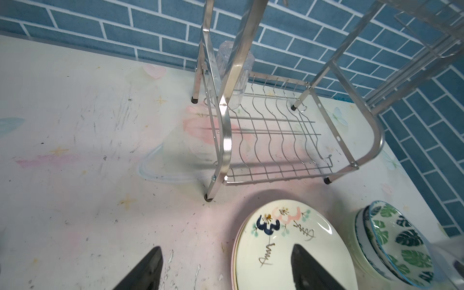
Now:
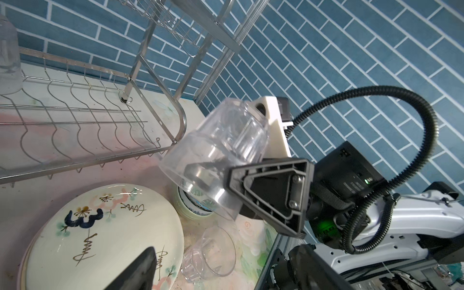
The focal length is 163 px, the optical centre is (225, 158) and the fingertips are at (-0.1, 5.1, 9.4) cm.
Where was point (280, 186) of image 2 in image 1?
out of view
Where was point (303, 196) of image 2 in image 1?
out of view
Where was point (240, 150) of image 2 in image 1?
out of view
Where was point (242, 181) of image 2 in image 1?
out of view
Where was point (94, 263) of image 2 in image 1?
[272, 271]
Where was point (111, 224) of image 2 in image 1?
[285, 240]
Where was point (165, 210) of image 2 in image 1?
[336, 246]
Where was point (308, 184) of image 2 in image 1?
out of view
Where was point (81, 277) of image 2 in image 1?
[262, 280]
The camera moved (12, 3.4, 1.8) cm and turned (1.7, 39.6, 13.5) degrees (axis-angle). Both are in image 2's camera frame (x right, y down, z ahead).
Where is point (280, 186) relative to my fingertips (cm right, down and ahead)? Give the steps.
Match in image 1: out of view, so can't triangulate
Depth by eye ≈ 14.6 cm
Right of the camera = (x - centre x) * depth / focal length = (280 - 225) * 14.6 / 163 = 4.9 cm
Down from the camera = (y - centre y) * depth / focal length = (186 - 158) * 14.6 / 163 = 2.5 cm
From the fingertips = (right, down, depth) - fingertips = (4.9, 2.5, 14.6) - (-0.1, 5.1, 9.4) = (5.0, -2.6, 5.2) cm
Would closing now pinch that exact spot? no
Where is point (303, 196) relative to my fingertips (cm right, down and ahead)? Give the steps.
Match in image 1: out of view, so can't triangulate
Depth by eye ≈ 14.0 cm
Right of the camera ≈ 6.7 cm
Down from the camera ≈ 3.0 cm
From the fingertips = (right, down, depth) - fingertips = (6.7, 3.0, 14.0) - (-0.1, 5.1, 9.4) = (6.8, -2.1, 4.6) cm
Would closing now pinch that exact spot? no
